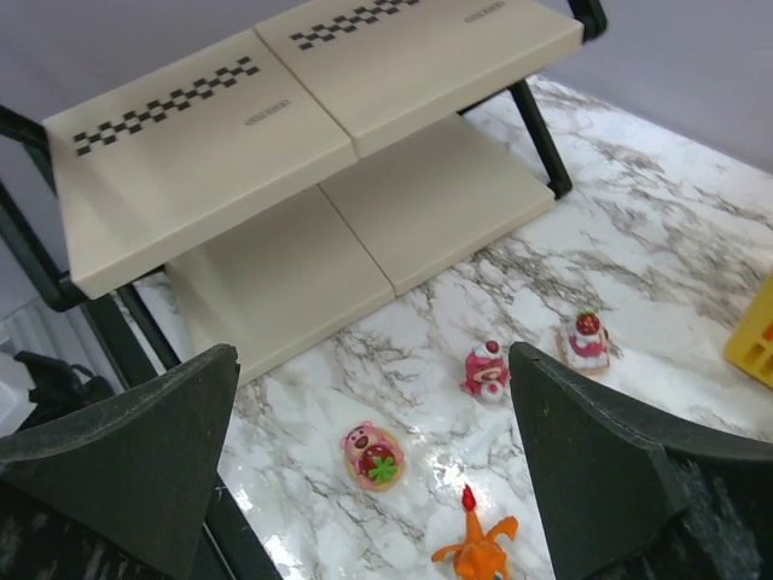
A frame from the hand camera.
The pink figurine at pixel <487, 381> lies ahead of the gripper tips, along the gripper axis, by 14.6 centimeters.
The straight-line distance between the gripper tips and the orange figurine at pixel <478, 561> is 27.6 centimeters.
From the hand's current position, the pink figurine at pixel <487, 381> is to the right.
